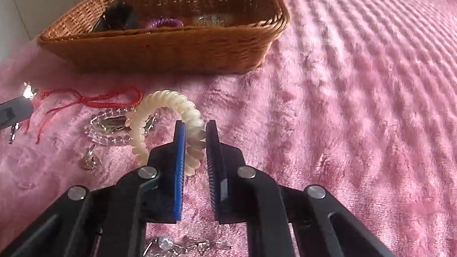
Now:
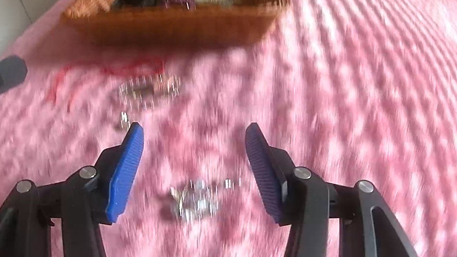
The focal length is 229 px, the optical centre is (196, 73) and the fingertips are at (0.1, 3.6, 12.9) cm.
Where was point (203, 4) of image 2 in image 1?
[192, 25]
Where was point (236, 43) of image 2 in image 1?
[226, 68]
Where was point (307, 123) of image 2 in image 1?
[310, 164]
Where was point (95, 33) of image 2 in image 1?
[72, 56]
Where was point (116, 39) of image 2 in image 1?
[94, 64]
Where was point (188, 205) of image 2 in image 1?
out of view
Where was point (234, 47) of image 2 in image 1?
[224, 73]
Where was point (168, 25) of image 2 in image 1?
[148, 47]
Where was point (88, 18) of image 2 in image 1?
[68, 40]
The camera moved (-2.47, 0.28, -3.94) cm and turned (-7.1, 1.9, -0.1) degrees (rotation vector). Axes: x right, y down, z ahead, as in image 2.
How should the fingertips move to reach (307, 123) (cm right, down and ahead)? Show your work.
Same point in image 1: (310, 164)
Lens distortion: too large to triangulate
Depth by eye ≈ 18.8 cm
Right of the camera ≈ 10.1 cm
Down from the camera ≈ 4.6 cm
From the fingertips = (right, down, depth) - fingertips = (10.1, 4.6, 18.8) - (0.1, 3.6, 12.9) = (10.0, 1.0, 5.9) cm
Would the fingertips close on that exact spot? no
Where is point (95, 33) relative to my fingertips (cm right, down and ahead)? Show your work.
Same point in image 1: (72, 56)
Lens distortion: too large to triangulate
Depth by eye ≈ 27.0 cm
Right of the camera ≈ -13.0 cm
Down from the camera ≈ -5.2 cm
From the fingertips = (right, down, depth) - fingertips = (-13.0, -5.2, 27.0) - (0.1, 3.6, 12.9) = (-13.1, -8.8, 14.1) cm
Would the fingertips close on that exact spot? no
